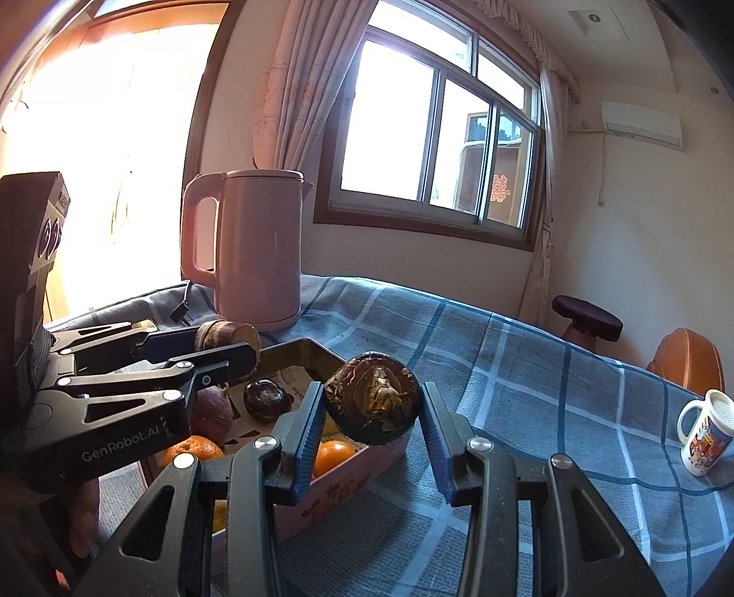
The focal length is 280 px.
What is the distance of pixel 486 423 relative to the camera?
0.835 feet

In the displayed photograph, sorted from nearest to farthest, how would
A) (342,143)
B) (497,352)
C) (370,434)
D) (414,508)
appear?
(370,434), (414,508), (497,352), (342,143)

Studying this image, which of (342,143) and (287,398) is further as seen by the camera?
(342,143)

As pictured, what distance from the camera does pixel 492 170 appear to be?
61.07 inches

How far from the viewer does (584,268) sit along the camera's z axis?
1.867 m

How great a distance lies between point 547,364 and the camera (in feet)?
1.069

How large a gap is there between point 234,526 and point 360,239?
1.276 metres

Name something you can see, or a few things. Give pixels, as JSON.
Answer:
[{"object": "white mug", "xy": [704, 434]}]

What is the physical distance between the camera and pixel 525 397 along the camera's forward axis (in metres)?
0.296

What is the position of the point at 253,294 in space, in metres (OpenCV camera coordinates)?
(-0.164, -0.031, 0.373)

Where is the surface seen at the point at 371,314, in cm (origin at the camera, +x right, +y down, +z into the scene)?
(0.2, -0.3, 42.3)

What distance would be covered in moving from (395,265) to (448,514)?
1.316 m

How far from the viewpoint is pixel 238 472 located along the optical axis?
0.062 meters

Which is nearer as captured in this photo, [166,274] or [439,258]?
[166,274]

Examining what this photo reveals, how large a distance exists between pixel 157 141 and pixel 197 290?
829mm

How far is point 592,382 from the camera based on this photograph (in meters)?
0.293

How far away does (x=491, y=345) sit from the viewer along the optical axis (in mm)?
362

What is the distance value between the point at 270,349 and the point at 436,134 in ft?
4.957
